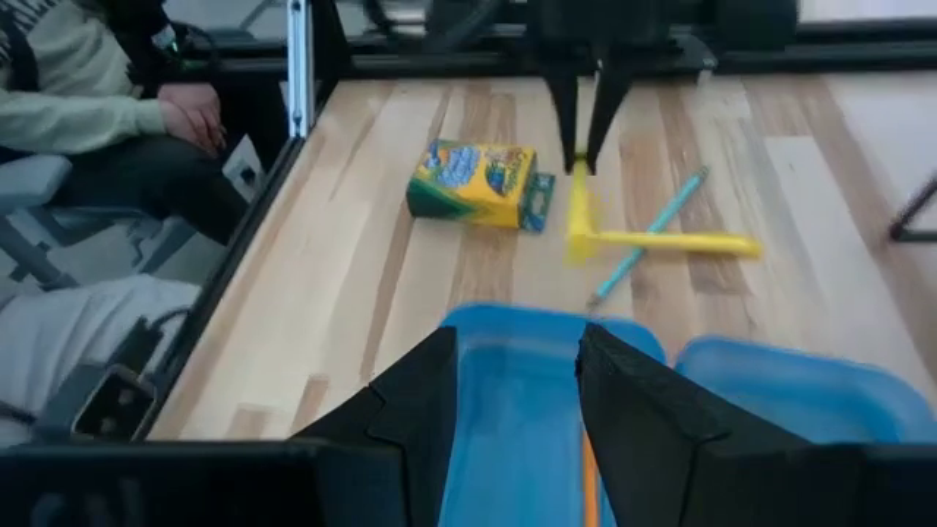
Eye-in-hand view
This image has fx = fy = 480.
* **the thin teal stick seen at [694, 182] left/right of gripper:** right
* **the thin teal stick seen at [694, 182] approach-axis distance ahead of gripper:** 12.3 inches
